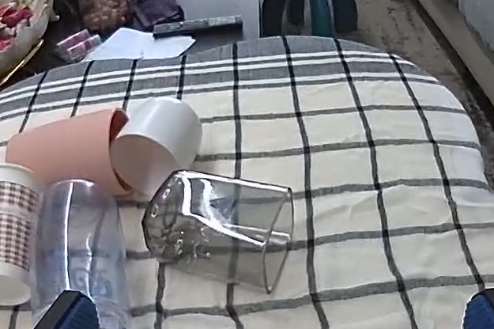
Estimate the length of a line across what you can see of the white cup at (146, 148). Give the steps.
Real size ≈ 8.3 cm
Endpoints: (116, 173), (193, 111)
Size in the image = √((193 − 116)² + (173 − 111)²) = 99 px
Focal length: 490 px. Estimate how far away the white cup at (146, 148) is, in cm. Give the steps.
Distance = focal length × real size ÷ size in the image = 490 × 8.3 ÷ 99 = 41.1 cm
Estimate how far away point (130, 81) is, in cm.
55.1
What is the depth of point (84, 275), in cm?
28.4
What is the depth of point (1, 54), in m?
0.63
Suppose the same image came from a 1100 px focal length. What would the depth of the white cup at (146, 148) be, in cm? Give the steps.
Distance = focal length × real size ÷ size in the image = 1100 × 8.3 ÷ 99 = 92.2 cm
